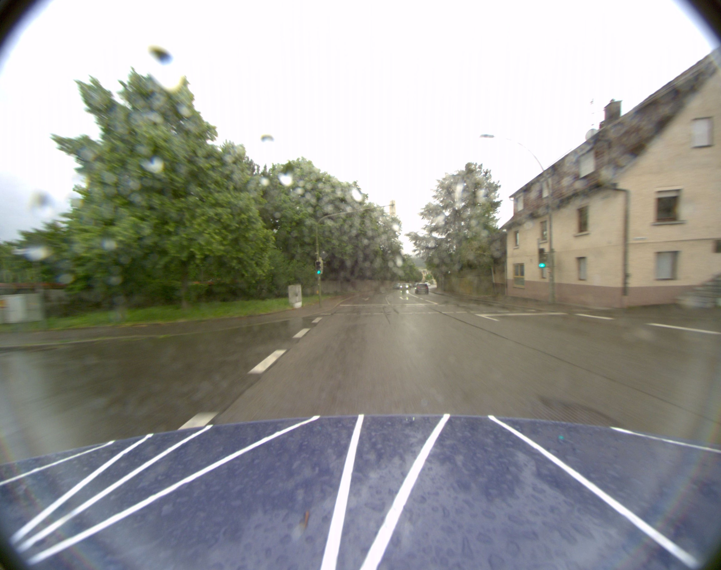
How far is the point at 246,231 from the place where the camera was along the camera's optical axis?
1104 centimetres

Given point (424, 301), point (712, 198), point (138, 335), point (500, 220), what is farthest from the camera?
point (500, 220)

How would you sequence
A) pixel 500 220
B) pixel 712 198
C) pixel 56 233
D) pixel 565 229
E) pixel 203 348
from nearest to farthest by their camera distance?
pixel 203 348 < pixel 712 198 < pixel 56 233 < pixel 565 229 < pixel 500 220

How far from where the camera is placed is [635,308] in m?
10.8

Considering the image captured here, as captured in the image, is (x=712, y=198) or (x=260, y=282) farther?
(x=260, y=282)

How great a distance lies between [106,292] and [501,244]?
2838cm

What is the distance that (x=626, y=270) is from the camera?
1074 centimetres

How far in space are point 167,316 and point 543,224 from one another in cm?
2159

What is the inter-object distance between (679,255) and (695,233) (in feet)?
3.41

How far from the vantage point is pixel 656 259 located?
1064 cm

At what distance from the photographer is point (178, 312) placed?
1210 cm

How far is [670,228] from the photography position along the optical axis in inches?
411

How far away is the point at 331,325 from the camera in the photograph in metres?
10.3

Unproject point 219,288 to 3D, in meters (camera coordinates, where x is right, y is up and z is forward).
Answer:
(-9.64, -0.02, 17.13)

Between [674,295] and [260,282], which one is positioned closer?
[674,295]

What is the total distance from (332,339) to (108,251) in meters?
7.71

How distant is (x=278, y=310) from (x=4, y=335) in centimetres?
943

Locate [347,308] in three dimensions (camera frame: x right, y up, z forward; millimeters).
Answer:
(-963, -1399, 17166)

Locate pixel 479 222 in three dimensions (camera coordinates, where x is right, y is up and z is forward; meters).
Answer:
(12.87, 7.11, 27.67)

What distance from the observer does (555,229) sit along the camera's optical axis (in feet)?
50.3

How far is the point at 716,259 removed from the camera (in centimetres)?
1019

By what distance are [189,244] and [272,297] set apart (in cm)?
1004

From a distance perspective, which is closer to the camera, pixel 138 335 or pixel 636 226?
pixel 138 335
